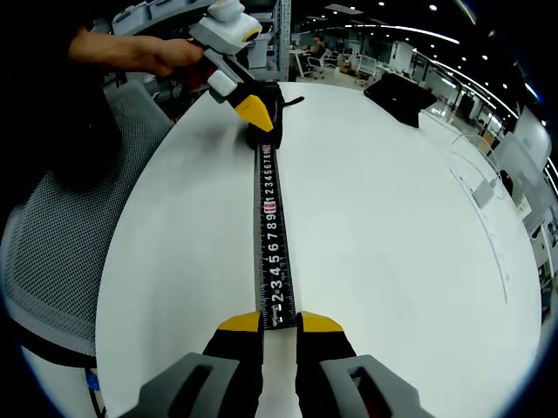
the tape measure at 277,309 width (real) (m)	0.024
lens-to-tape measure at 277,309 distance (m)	0.112
